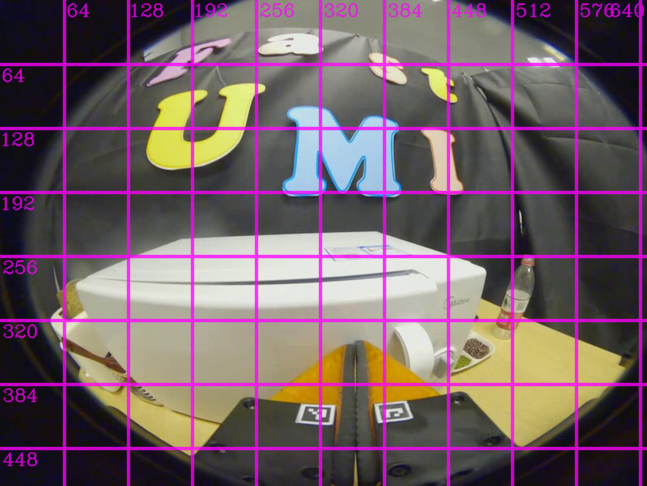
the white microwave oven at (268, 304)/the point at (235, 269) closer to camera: The white microwave oven at (268, 304)
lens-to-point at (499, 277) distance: 70.2 cm
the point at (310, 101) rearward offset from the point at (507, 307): 18.3 cm
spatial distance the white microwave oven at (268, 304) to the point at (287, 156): 50.3 cm
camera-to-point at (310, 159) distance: 54.0 cm
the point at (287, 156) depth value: 52.2 cm
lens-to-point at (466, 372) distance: 27.1 cm
